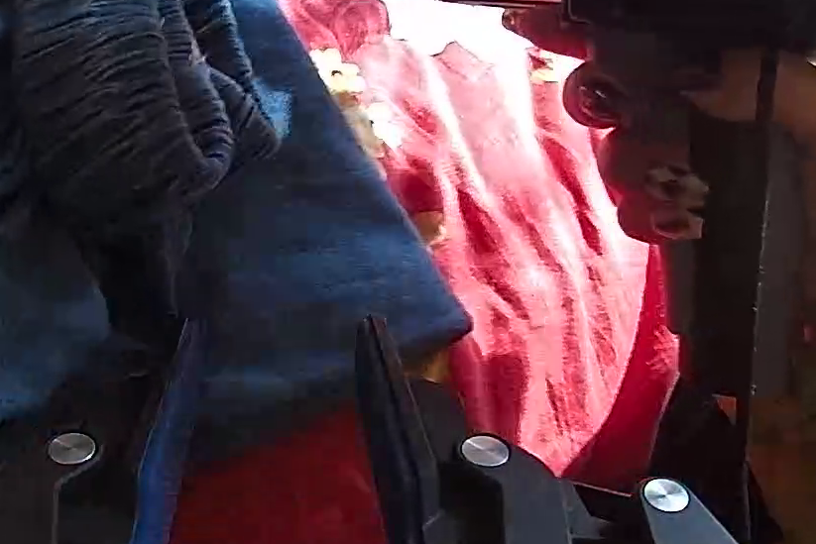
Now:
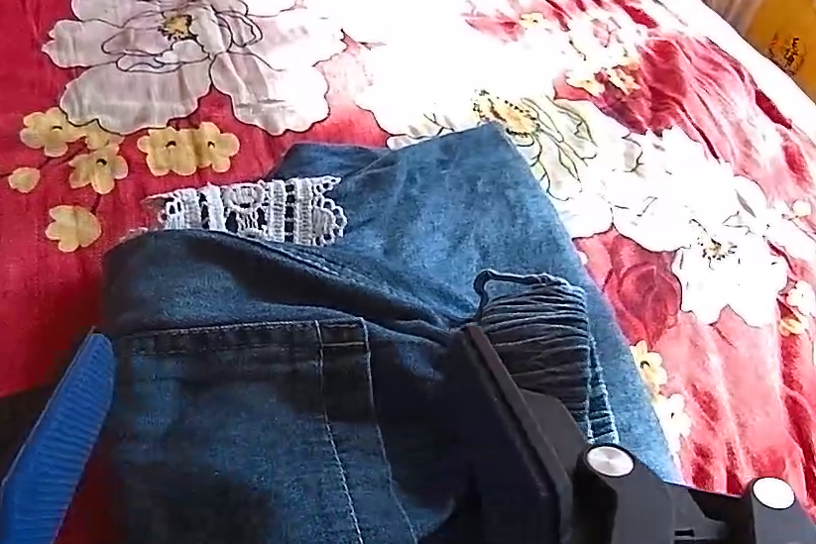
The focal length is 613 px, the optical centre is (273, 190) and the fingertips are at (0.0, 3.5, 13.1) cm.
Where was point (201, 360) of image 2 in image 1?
out of view
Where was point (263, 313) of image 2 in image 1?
out of view
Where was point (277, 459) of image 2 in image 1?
out of view
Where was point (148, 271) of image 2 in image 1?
out of view
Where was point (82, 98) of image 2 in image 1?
out of view
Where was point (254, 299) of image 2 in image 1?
out of view
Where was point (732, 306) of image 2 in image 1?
[460, 42]
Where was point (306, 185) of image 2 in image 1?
out of view
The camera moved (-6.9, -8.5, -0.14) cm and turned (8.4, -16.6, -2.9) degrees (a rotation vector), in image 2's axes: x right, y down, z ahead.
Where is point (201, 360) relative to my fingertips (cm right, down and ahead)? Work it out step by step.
In image 1: out of view, so can't triangulate
Estimated depth ≈ 16.3 cm
Right of the camera ≈ -2.0 cm
Down from the camera ≈ 4.7 cm
Offset = (right, down, depth) - fingertips = (-2.0, 4.7, 16.3) - (0.0, 3.5, 13.1) = (-2.0, 1.2, 3.2) cm
Between the fingers? no
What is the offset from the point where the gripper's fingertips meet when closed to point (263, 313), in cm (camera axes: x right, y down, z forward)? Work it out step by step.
In image 1: out of view, so can't triangulate
Estimated depth ≈ 17.1 cm
Right of the camera = (x - centre x) * depth / focal length = (263 - 273) * 17.1 / 613 = -0.3 cm
Down from the camera = (y - centre y) * depth / focal length = (313 - 190) * 17.1 / 613 = 3.4 cm
Offset = (right, down, depth) - fingertips = (-0.3, 3.4, 17.1) - (0.0, 3.5, 13.1) = (-0.3, -0.1, 4.0) cm
Between the fingers? no
